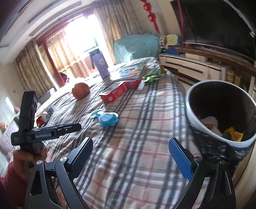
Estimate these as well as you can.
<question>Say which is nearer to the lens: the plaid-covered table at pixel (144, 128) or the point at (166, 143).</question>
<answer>The point at (166, 143).</answer>
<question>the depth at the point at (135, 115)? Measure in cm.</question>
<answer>About 22.8 cm.</answer>
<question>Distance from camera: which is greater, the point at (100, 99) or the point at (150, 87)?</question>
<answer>The point at (100, 99).</answer>
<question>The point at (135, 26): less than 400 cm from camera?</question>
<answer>Yes.</answer>
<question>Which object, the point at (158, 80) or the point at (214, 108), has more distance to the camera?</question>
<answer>The point at (158, 80).</answer>
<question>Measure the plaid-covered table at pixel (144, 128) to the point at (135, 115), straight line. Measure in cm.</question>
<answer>About 4.6 cm.</answer>
